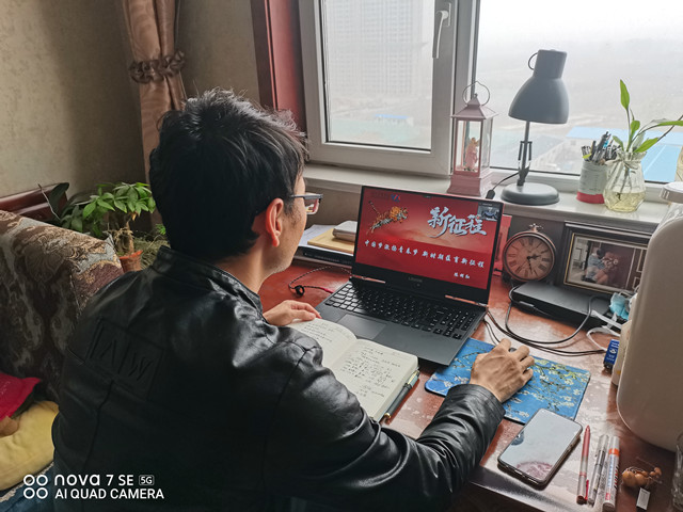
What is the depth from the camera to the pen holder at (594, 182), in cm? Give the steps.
Opposite edges: (595, 161), (589, 203)
Real size parallel to the image plane ≈ 10.7 cm
Size in pixels = √((595 − 589)² + (203 − 161)²) = 42 px
Focal length ≈ 510 px
Distance from the camera = focal length × real size / size in pixels = 510 × 10.7 / 42 = 129.9 cm
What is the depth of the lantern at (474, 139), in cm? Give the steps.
Opposite edges: (476, 82), (467, 196)
Real size parallel to the image plane ≈ 31.1 cm
Size in pixels = √((476 − 467)² + (196 − 82)²) = 114 px
Distance from the camera = focal length × real size / size in pixels = 510 × 31.1 / 114 = 139.1 cm
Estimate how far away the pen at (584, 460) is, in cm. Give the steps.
Opposite edges: (587, 424), (581, 504)
Real size parallel to the image plane ≈ 12.0 cm
Size in pixels = √((587 − 581)² + (504 − 424)²) = 80 px
Distance from the camera = focal length × real size / size in pixels = 510 × 12.0 / 80 = 76.5 cm
